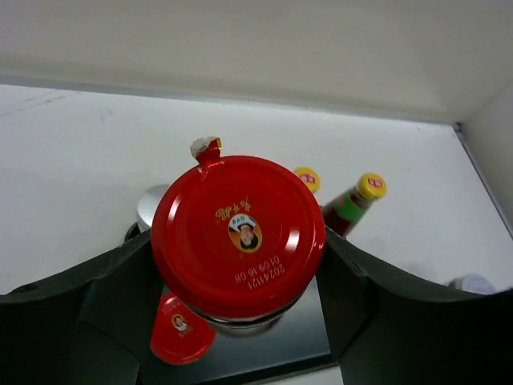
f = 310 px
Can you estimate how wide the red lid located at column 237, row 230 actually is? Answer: 64 millimeters
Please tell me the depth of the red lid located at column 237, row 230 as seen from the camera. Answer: 119 millimeters
